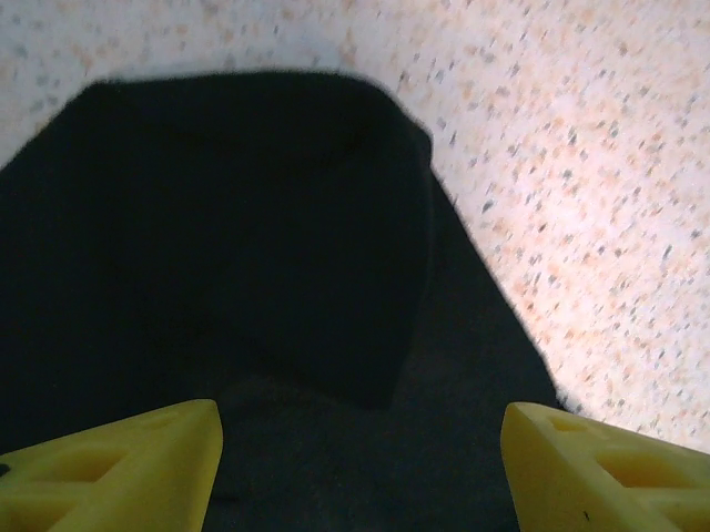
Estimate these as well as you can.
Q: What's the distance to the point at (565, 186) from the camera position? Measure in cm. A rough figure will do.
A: 15
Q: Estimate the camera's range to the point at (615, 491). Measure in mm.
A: 58
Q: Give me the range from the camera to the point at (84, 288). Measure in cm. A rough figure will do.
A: 10
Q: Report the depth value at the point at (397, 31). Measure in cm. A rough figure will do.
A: 13
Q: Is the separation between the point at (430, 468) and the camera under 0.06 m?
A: No
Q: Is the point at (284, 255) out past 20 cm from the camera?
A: No
